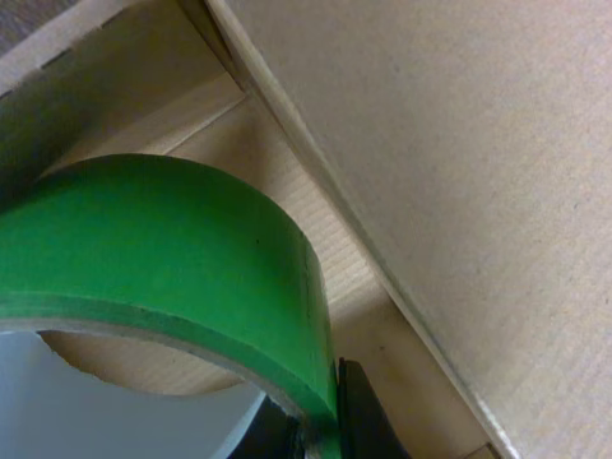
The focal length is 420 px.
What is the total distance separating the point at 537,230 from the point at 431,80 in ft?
0.115

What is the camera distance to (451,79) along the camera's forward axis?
0.235 ft

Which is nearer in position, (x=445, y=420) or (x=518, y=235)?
(x=518, y=235)

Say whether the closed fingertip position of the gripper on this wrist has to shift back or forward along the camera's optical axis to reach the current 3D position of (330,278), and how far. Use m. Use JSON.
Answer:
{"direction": "forward", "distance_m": 0.075}

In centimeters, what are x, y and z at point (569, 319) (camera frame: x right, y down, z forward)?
(5.3, 1.8, 8.0)

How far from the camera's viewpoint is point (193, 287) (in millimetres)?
67

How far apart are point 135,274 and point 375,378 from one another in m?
0.140

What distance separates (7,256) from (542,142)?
0.315ft

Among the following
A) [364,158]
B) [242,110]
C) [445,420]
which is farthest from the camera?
[445,420]

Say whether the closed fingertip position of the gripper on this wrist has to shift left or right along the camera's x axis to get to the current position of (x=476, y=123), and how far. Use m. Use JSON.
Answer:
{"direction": "right", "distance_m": 0.027}

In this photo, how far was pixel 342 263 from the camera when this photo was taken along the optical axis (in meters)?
0.169

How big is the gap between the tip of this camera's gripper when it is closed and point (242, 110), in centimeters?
10.5

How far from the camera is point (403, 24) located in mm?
69

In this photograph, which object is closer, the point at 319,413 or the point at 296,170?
the point at 319,413

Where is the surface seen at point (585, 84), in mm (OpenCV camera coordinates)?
(59, -30, 84)

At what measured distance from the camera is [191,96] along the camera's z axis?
15.1cm

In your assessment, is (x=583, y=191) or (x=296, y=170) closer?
(x=583, y=191)

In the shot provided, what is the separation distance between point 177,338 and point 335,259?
0.111 meters

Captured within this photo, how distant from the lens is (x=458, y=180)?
7.2cm

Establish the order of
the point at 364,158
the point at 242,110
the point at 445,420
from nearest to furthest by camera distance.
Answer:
1. the point at 364,158
2. the point at 242,110
3. the point at 445,420

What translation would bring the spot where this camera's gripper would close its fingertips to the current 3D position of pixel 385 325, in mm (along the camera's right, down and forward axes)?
(30, 6, 79)

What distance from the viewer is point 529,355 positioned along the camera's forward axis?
0.251 feet

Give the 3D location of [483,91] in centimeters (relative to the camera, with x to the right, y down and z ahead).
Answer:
(3.3, -2.5, 7.4)

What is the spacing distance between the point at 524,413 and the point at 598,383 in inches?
0.81

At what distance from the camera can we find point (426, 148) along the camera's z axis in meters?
0.070

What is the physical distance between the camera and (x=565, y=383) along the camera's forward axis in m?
0.079

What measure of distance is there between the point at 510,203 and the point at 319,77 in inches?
1.67
